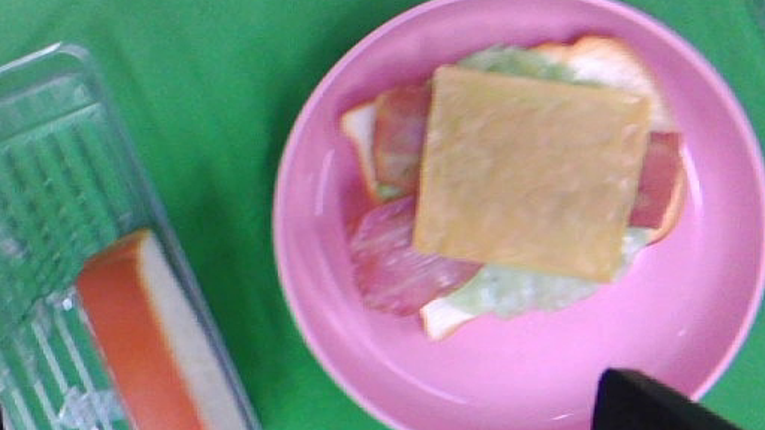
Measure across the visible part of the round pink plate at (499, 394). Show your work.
True size ~ 20.3 cm
Edges: (303, 336), (739, 105)
Apparent size = sqrt((739 - 303)**2 + (336 - 105)**2) = 493 px
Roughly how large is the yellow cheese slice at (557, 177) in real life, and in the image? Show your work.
True size ~ 8.6 cm
Edges: (423, 158), (635, 189)
Apparent size = sqrt((635 - 423)**2 + (189 - 158)**2) = 214 px
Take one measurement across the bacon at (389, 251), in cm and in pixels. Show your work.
True size ~ 4.5 cm
Edges: (360, 222), (435, 297)
Apparent size = sqrt((435 - 360)**2 + (297 - 222)**2) = 106 px
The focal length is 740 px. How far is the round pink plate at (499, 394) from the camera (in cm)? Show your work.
Depth = focal length * true size / apparent size = 740 * 20.3 / 493 = 30.5 cm
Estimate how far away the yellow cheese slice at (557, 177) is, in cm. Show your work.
Depth = focal length * true size / apparent size = 740 * 8.6 / 214 = 29.7 cm
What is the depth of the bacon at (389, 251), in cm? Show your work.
Depth = focal length * true size / apparent size = 740 * 4.5 / 106 = 31.4 cm
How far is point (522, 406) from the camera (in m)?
0.336
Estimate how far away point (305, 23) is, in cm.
33.7
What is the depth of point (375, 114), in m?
0.310
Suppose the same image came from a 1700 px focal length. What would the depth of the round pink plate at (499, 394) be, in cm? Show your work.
Depth = focal length * true size / apparent size = 1700 * 20.3 / 493 = 70.0 cm
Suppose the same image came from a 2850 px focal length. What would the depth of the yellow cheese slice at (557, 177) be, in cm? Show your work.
Depth = focal length * true size / apparent size = 2850 * 8.6 / 214 = 114.5 cm
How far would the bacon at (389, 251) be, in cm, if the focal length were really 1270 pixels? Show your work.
Depth = focal length * true size / apparent size = 1270 * 4.5 / 106 = 53.9 cm
